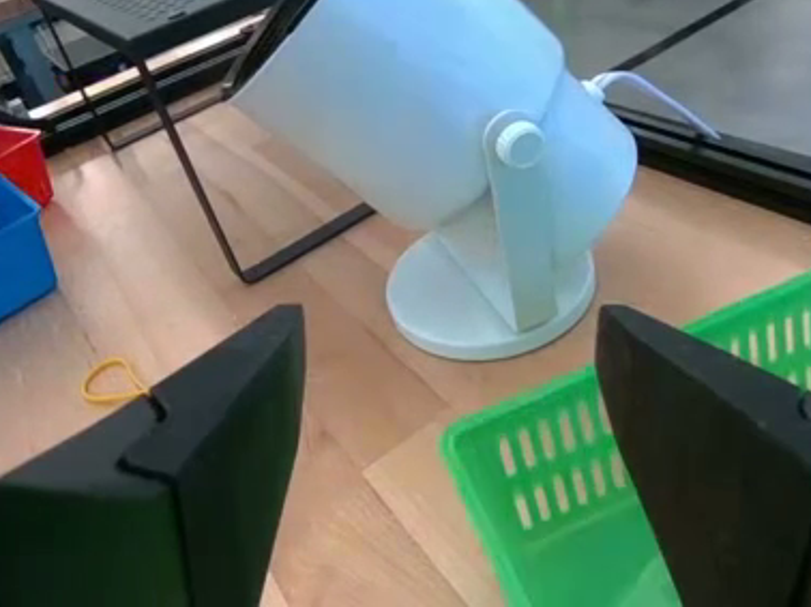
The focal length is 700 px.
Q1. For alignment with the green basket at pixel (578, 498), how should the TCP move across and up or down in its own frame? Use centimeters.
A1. You'd move 5.1 cm right and 11.5 cm down.

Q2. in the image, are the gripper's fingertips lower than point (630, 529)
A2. No.

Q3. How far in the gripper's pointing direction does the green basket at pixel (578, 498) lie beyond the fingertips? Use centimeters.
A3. Roughly 9.1 cm.

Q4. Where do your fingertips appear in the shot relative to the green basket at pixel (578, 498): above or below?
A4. The fingertips appear above the green basket at pixel (578, 498) in the shot.

